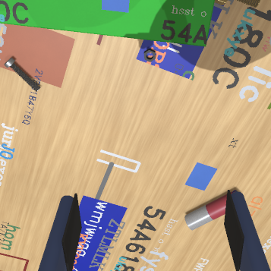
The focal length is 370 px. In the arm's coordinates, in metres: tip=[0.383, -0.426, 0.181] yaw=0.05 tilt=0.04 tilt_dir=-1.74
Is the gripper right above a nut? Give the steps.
Nut: pixel (149, 58)
Spot straight below the gripper: (151, 56)
Gap right in the picture ≈ -0.002 m
Gap up in the picture ≈ -0.001 m
Picture right, in the arm's axes = (cos(yaw), sin(yaw)) = (cos(0.05), sin(0.05)) = (0.999, 0.050)
Picture up, in the arm's axes = (-sin(yaw), cos(yaw)) = (-0.050, 0.999)
Move = gap right × picture right + gap up × picture up = -0.002 × (0.999, 0.050) + (-0.001) × (-0.050, 0.999) = (-0.002, -0.001) m
Goal = tip + move = (0.383, -0.426) + (-0.002, -0.001) = (0.381, -0.427) m
Length of the move = √((-0.002)² + (-0.001)²) = 0.002 m
Lined up (within 0.02 m)? 0.002 < 0.02, so yes
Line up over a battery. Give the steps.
Battery: pixel (206, 212)
Spot straight below the gripper: (151, 56)
Gap right in the picture ≈ 0.057 m
Gap up in the picture ≈ -0.172 m
Picture right, in the arm's axes = (cos(yaw), sin(yaw)) = (cos(0.05), sin(0.05)) = (0.999, 0.050)
Picture up, in the arm's axes = (-sin(yaw), cos(yaw)) = (-0.050, 0.999)
Move = gap right × picture right + gap up × picture up = 0.057 × (0.999, 0.050) + (-0.172) × (-0.050, 0.999) = (0.066, -0.169) m
Goal = tip + move = (0.383, -0.426) + (0.066, -0.169) = (0.449, -0.595) m
Length of the move = √(0.066² + (-0.169)²) = 0.181 m
Lined up already (within 0.02 m)? 0.181 ≥ 0.02, so no
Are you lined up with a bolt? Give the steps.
Bolt: pixel (22, 74)
Spot straight below the gripper: (151, 56)
Gap right in the picture ≈ -0.115 m
Gap up in the picture ≈ -0.014 m
Picture right, in the arm's axes = (cos(yaw), sin(yaw)) = (cos(0.05), sin(0.05)) = (0.999, 0.050)
Picture up, in the arm's axes = (-sin(yaw), cos(yaw)) = (-0.050, 0.999)
Move = gap right × picture right + gap up × picture up = -0.115 × (0.999, 0.050) + (-0.014) × (-0.050, 0.999) = (-0.114, -0.020) m
Goal = tip + move = (0.383, -0.426) + (-0.114, -0.020) = (0.269, -0.446) m
Length of the move = √((-0.114)² + (-0.020)²) = 0.116 m
Lined up (within 0.02 m)? 0.116 ≥ 0.02, so no
